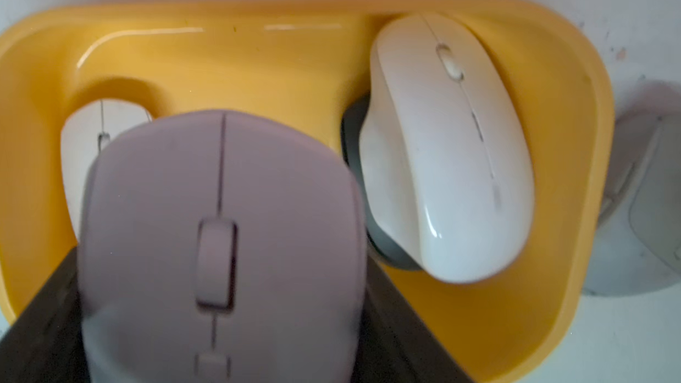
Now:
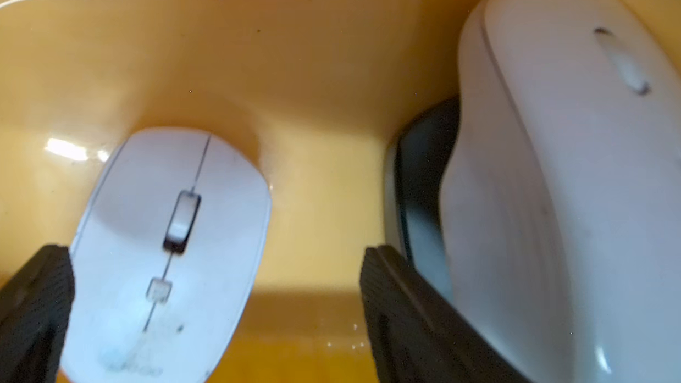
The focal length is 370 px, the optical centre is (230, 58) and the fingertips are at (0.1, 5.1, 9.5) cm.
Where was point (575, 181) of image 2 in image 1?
[416, 125]
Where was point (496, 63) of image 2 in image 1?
[382, 65]
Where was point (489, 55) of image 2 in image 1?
[380, 60]
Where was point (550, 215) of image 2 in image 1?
[403, 144]
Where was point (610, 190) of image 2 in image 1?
[434, 129]
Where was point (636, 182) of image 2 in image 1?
[448, 125]
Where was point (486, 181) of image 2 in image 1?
[381, 131]
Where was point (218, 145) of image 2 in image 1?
[235, 111]
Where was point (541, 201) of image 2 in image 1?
[400, 137]
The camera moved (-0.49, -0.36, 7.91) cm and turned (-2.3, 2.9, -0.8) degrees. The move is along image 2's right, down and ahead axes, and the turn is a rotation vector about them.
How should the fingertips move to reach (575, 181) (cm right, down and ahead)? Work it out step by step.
In image 1: (416, 125)
Lens distortion: small
Without the rotation = (416, 125) rotated by (2.3, -2.9, 0.8) degrees = (391, 111)
Parallax in x = 391 − 575 = -184 px
Pixels from centre = 391 − 230 = 161 px
Depth = (focal length × move right − pixels from centre × move ahead) / parallax = (370 × (-0.49) − 161 × 7.91) / (-184) = (-181.3 − 1273.51) / (-184) = -1454.81 / (-184) = 7.9 cm
Right of the camera = (x − centre x) × depth / focal length = (575 − 230) × 7.9 / 370 = 7.4 cm
Down from the camera = (y − centre y) × depth / focal length = (181 − 58) × 7.9 / 370 = 2.6 cm
From the fingertips = (right, down, depth) − fingertips = (7.4, 2.6, 7.9) − (0.1, 5.1, 9.5) = (7.3, -2.5, -1.6) cm
Between the fingers? no
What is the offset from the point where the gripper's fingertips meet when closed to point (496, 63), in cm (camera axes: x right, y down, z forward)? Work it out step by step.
In image 1: (382, 65)
Lens distortion: small
Without the rotation = (382, 65) rotated by (2.3, -2.9, 0.8) degrees = (361, 52)
Parallax in x = 361 − 496 = -135 px
Pixels from centre = 361 − 230 = 131 px
Depth = (focal length × move right − pixels from centre × move ahead) / parallax = (370 × (-0.49) − 131 × 7.91) / (-135) = (-181.3 − 1036.21) / (-135) = -1217.51 / (-135) = 9.0 cm
Right of the camera = (x − centre x) × depth / focal length = (496 − 230) × 9.0 / 370 = 6.5 cm
Down from the camera = (y − centre y) × depth / focal length = (63 − 58) × 9.0 / 370 = 0.1 cm
From the fingertips = (right, down, depth) − fingertips = (6.5, 0.1, 9.0) − (0.1, 5.1, 9.5) = (6.4, -5.0, -0.5) cm
Between the fingers? no
